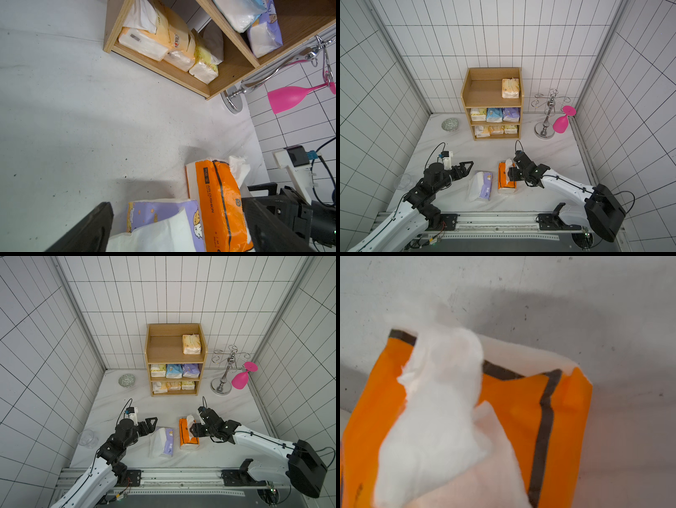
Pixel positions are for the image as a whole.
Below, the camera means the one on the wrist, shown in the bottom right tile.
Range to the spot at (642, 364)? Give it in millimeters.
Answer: Estimated at 139 millimeters.
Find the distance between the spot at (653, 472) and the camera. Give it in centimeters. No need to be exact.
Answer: That's 13 centimeters.
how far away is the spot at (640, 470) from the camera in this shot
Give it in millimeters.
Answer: About 133 millimeters from the camera.
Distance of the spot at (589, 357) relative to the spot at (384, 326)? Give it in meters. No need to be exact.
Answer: It comes to 0.15 meters.
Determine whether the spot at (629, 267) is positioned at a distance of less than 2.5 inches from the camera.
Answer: Nope.
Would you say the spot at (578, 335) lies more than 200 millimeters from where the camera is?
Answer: Nope.
